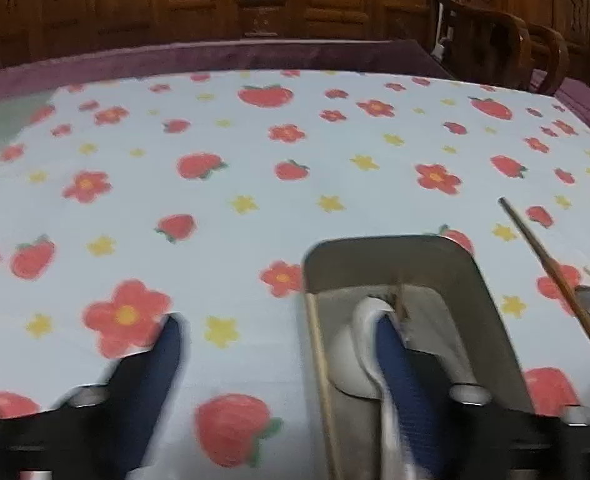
What distance is the point at column 477, row 79 from the camera at? Maybe 0.861 m.
Estimate the distance between the camera and the point at column 572, row 22. Approximately 1.076 m.
By what amount is the point at column 435, row 61 deeper than the point at column 152, row 108? That's about 0.529 m.
Identify the one closer to the camera: the point at column 262, row 212 or the point at column 419, row 86. The point at column 262, row 212, I think.
how far is it the point at column 419, row 86 to the point at column 262, row 212 Somewhere around 0.419 m.
Is it more than 0.2 m from the camera to the point at column 158, row 362? True or false? false
What is the direct line distance between the point at column 152, row 108 and the point at column 435, row 61? Just about 0.896 m.
